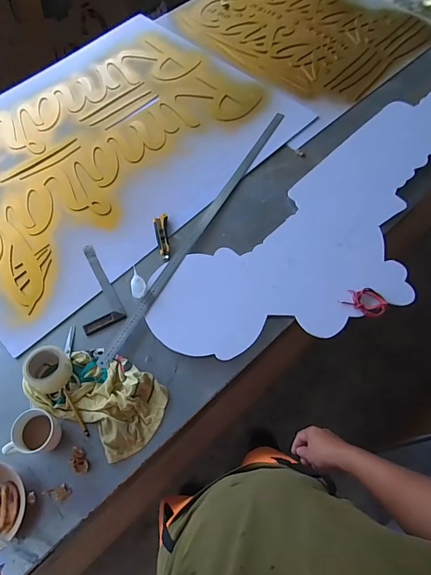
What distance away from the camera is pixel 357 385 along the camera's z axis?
5.248ft

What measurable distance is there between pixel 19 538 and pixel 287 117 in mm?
1369

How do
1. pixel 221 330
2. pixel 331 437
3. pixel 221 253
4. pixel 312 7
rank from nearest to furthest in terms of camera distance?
pixel 331 437
pixel 221 330
pixel 221 253
pixel 312 7

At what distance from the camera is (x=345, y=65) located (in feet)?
4.660

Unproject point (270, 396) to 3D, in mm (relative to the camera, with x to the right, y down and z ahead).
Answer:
(216, 467, 1542)

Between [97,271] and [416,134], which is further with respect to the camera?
[416,134]

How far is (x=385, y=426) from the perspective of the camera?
1.608 metres

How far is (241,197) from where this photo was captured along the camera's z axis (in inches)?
43.20

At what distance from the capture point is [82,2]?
6.095 feet

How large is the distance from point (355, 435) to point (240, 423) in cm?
47.7

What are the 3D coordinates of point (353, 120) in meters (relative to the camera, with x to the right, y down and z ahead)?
(0.437, -0.539, 1.291)

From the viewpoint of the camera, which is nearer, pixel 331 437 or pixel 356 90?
pixel 331 437

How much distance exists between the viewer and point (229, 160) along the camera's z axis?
1.146 metres

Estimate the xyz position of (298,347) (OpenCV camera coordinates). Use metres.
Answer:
(0.322, 0.255, 1.534)

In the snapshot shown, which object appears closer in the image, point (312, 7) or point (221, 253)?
point (221, 253)

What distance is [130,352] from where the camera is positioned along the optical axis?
84.4 centimetres

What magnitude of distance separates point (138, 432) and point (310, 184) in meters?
0.855

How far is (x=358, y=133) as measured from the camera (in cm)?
125.8

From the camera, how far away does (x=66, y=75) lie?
1.333 meters

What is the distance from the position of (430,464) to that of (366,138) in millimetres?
1084

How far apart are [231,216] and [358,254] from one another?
351mm

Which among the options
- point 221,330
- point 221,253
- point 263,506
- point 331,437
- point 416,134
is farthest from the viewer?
point 416,134

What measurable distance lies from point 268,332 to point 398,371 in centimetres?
104.2
